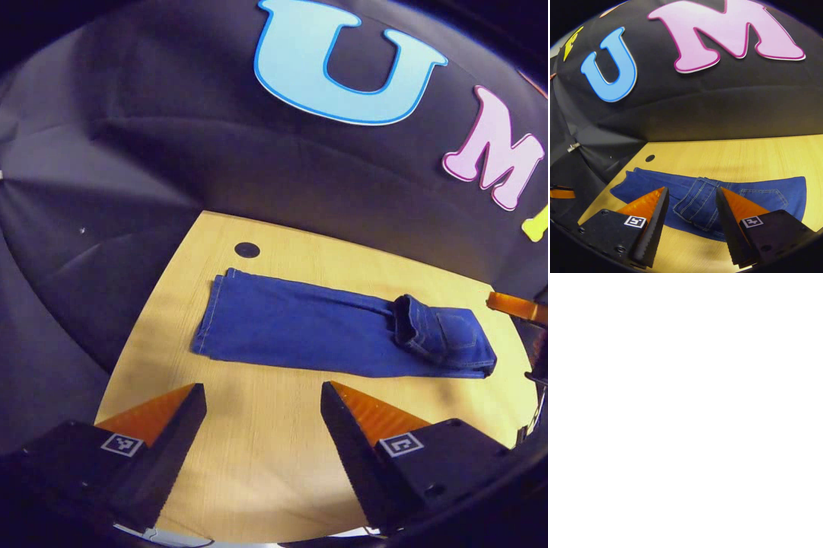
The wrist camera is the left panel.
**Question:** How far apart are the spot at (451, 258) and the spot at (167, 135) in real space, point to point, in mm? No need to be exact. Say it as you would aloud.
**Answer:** seven hundred ninety-seven millimetres

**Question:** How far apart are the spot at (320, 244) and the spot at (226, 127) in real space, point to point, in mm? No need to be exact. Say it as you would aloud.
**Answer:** three hundred sixty-six millimetres

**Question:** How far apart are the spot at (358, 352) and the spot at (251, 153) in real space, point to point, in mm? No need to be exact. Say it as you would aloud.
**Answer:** four hundred twenty-five millimetres

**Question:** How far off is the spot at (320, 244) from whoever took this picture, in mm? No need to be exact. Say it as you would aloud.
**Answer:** five hundred seventy-six millimetres

